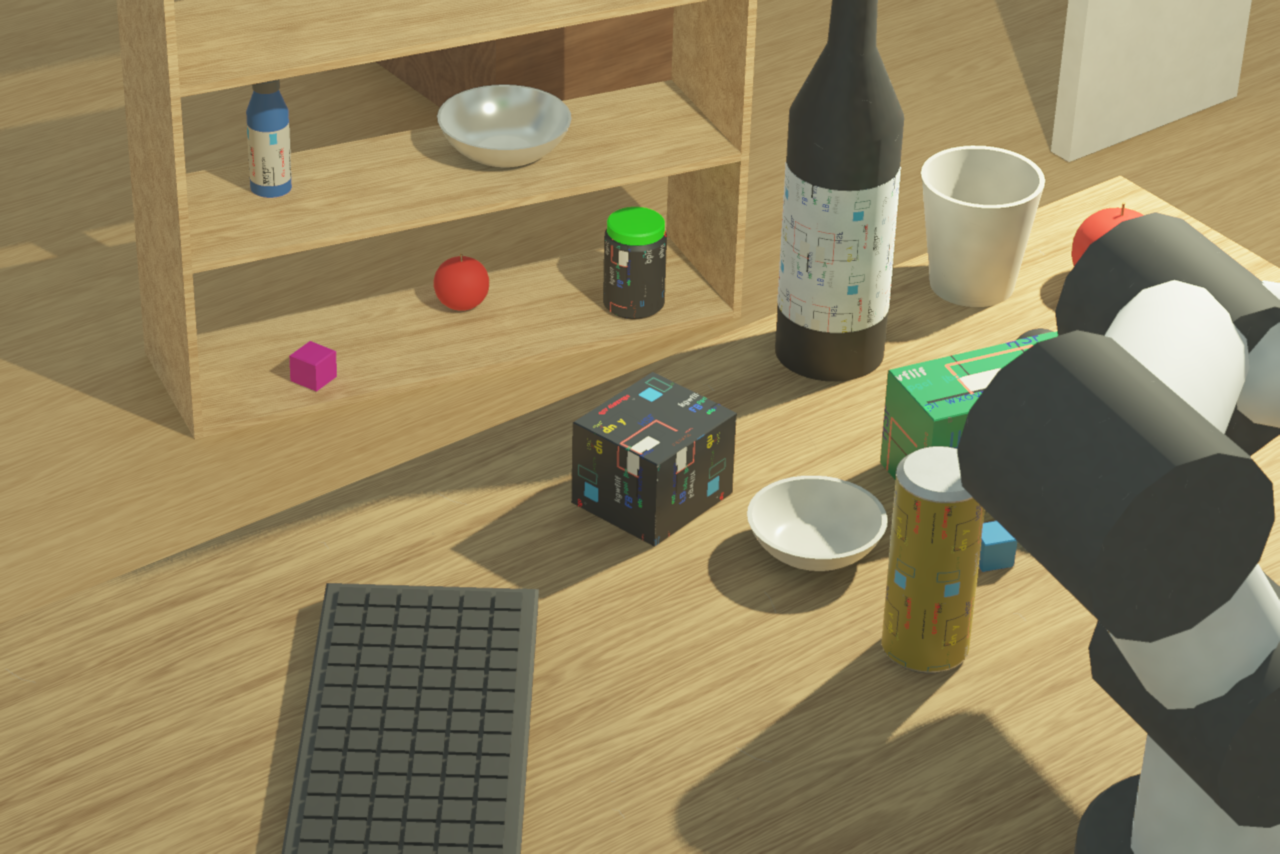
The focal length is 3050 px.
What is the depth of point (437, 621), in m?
1.83
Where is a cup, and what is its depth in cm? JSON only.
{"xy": [978, 221], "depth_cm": 211.0}
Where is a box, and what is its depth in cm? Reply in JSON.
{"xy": [653, 458], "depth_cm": 188.9}
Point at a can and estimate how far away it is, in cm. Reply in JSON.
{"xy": [931, 564], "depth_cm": 177.2}
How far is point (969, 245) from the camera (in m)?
2.13
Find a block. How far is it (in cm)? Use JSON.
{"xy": [996, 548], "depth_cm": 189.9}
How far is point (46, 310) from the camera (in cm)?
356.0
